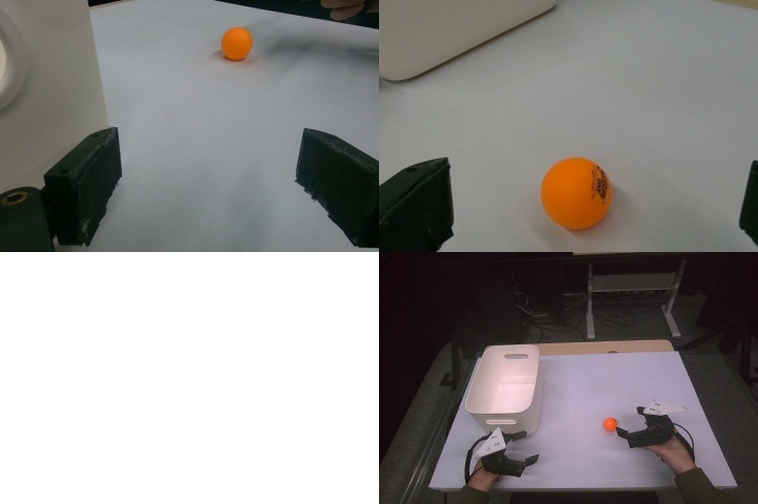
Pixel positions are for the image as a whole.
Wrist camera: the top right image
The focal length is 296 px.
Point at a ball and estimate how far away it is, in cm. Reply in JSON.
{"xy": [578, 192], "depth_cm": 15.1}
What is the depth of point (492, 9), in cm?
31.5
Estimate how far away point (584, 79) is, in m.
0.27
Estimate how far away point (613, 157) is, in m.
0.21
